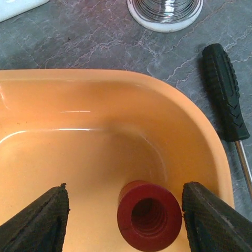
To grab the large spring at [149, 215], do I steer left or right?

right

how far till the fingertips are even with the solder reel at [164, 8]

roughly 4.4 inches

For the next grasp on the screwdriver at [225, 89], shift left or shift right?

right

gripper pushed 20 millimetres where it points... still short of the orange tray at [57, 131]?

yes

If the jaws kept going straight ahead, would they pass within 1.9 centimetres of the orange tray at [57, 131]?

no

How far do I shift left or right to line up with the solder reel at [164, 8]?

1.3 inches right

